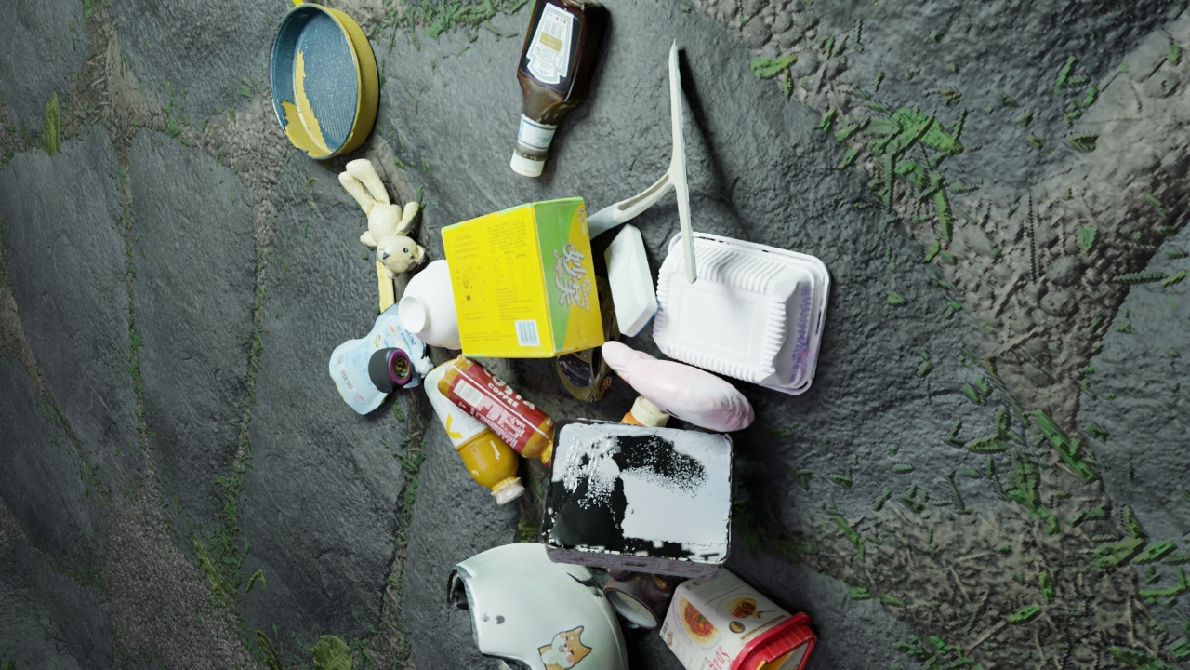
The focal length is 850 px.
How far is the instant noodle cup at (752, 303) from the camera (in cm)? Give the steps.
Edge pixels: (657, 293), (823, 329)
True span ≈ 16.4 cm
Span in the image = √((823 - 657)² + (329 - 293)²) = 170 px
Depth = focal length × true span / span in the image = 850 × 16.4 / 170 = 82.0 cm
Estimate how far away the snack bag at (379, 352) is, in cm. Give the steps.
Edge pixels: (339, 394), (422, 340)
True span ≈ 13.7 cm
Span in the image = √((422 - 339)² + (394 - 340)²) = 99 px
Depth = focal length × true span / span in the image = 850 × 13.7 / 99 = 117.6 cm
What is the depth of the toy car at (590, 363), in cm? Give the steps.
Edge pixels: (611, 291), (564, 387)
True span ≈ 11.9 cm
Span in the image = √((611 - 564)² + (387 - 291)²) = 107 px
Depth = focal length × true span / span in the image = 850 × 11.9 / 107 = 94.5 cm
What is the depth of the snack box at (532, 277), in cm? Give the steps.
Edge pixels: (522, 204), (546, 357)
True span ≈ 17.1 cm
Span in the image = √((546 - 522)² + (357 - 204)²) = 155 px
Depth = focal length × true span / span in the image = 850 × 17.1 / 155 = 93.8 cm
